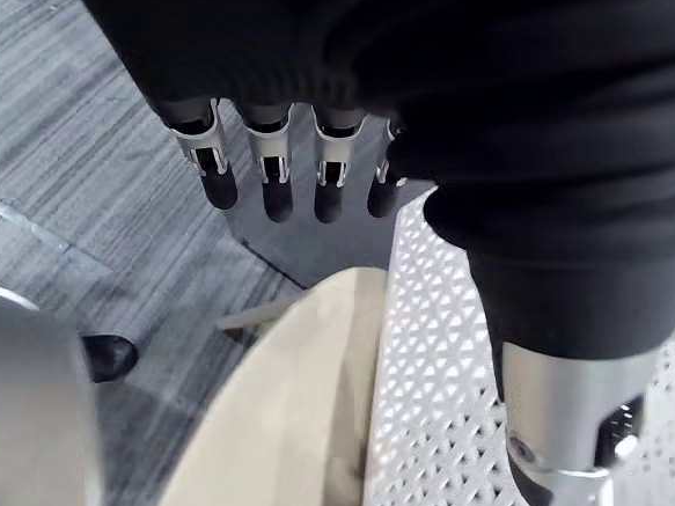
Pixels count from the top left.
1. Which is farther away in this picture, the spot at (181, 256) or the spot at (405, 469)? Tell me briefly.
Farther: the spot at (181, 256)
2. Do you think the spot at (513, 388) or the spot at (381, 469) is closer to the camera? Tell me briefly.
The closer one is the spot at (513, 388).
3. So which is further, the spot at (633, 338) or the spot at (417, 363)? Tell me briefly.
The spot at (417, 363).
